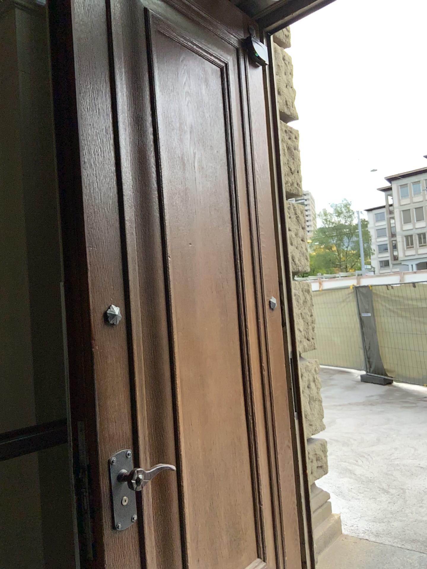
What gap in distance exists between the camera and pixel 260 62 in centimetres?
231

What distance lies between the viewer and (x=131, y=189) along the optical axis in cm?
153

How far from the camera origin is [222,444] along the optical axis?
180 cm

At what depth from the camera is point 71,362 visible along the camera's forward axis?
1366 millimetres

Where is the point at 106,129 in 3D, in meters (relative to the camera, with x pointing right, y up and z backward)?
(-0.33, 0.48, -1.47)

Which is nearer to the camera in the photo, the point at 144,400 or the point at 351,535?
the point at 144,400

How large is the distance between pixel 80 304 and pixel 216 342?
63cm

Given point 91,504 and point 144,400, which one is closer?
point 91,504

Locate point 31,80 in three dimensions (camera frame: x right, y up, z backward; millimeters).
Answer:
(-883, 978, -2293)

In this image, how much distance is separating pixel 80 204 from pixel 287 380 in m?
1.32

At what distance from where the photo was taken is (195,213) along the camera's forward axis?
1800 millimetres

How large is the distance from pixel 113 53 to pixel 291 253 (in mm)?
1815

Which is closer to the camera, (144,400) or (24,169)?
(144,400)

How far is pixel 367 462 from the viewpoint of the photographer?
173 inches

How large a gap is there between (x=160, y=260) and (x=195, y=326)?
30 centimetres

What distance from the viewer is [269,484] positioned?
2016mm

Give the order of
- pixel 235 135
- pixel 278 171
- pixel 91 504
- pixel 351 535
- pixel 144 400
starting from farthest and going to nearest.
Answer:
pixel 351 535
pixel 278 171
pixel 235 135
pixel 144 400
pixel 91 504

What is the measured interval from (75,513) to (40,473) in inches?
38.6

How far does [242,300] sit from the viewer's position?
1.99m

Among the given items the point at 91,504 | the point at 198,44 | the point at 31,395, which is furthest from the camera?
the point at 31,395

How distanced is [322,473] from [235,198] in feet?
9.75

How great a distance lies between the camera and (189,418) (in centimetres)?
165

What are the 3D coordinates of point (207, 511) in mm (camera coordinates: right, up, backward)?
(-27, -805, -1677)
